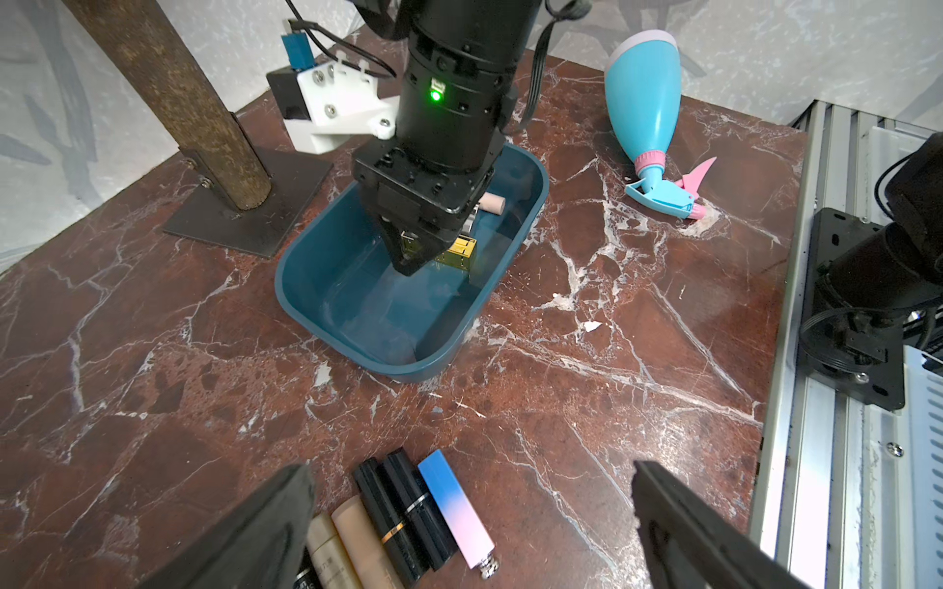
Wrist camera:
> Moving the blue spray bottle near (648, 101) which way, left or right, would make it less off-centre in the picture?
left
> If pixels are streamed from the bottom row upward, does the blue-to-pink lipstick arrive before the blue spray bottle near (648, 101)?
yes
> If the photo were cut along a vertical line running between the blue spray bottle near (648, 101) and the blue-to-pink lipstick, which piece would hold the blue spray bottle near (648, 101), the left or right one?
right
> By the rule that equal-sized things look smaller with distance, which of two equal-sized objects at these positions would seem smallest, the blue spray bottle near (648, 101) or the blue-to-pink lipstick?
the blue spray bottle
